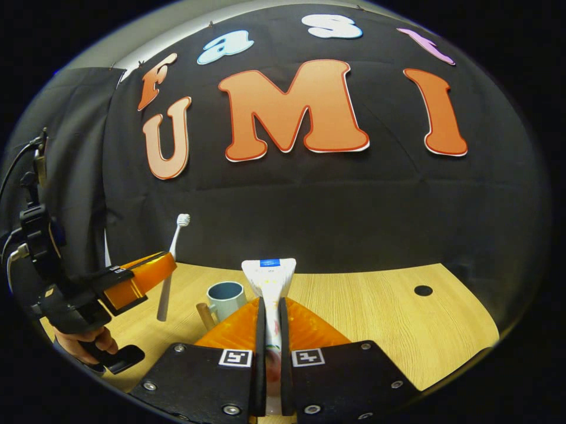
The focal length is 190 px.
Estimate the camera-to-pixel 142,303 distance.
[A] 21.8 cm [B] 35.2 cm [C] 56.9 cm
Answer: B
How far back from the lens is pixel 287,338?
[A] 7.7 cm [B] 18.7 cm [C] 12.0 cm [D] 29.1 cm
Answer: A
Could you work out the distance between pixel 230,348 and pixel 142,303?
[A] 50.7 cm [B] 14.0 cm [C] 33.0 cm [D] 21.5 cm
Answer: A
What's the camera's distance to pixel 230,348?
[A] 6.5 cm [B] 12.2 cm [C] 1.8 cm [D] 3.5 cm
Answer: A
